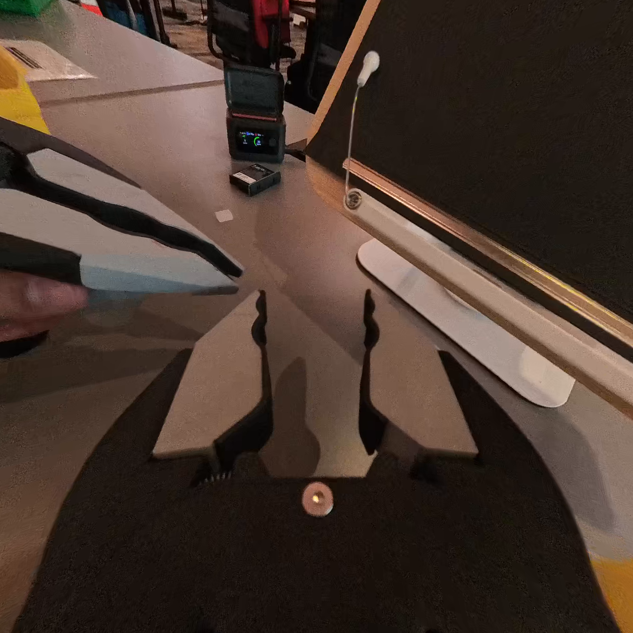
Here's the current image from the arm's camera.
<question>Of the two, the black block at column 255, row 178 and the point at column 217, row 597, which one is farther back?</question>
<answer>The black block at column 255, row 178 is more distant.</answer>
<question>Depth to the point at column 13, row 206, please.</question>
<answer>Roughly 3.8 inches.</answer>
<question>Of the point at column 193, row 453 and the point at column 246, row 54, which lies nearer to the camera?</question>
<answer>The point at column 193, row 453 is in front.</answer>
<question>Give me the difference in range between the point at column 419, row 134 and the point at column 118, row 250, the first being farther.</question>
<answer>2.3 inches, approximately.</answer>
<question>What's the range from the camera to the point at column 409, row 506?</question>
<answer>Roughly 1.9 inches.</answer>
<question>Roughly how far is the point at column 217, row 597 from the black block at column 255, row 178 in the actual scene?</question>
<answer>Close to 14.3 inches.</answer>
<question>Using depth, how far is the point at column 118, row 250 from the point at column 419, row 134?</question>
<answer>My estimate is 7.1 inches.</answer>
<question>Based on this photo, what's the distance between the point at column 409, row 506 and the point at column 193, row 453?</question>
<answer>The distance is about 1.9 inches.</answer>
